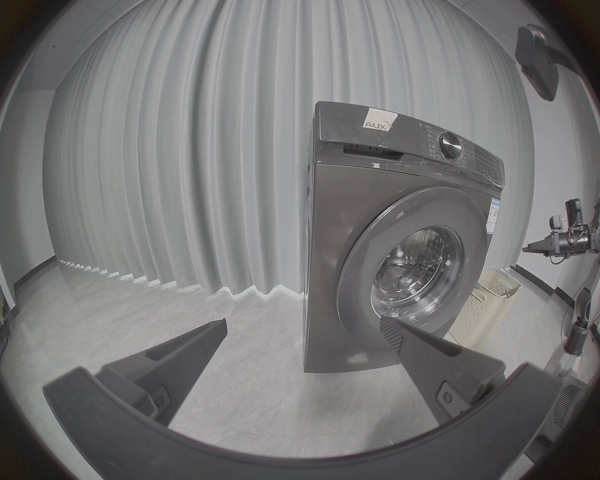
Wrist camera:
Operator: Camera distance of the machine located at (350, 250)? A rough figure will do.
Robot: roughly 334 millimeters
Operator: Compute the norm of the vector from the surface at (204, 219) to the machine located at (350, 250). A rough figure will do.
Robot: roughly 823 millimeters
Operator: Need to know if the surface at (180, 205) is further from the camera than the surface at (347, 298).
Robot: yes
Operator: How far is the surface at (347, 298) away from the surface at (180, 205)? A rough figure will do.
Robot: roughly 1007 millimeters
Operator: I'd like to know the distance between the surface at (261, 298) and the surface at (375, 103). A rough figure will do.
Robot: roughly 1262 millimeters
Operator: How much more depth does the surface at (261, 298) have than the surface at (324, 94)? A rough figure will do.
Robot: roughly 340 millimeters
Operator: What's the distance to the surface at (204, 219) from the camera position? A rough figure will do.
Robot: roughly 828 millimeters
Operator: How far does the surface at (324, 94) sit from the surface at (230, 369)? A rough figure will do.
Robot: roughly 1303 millimeters
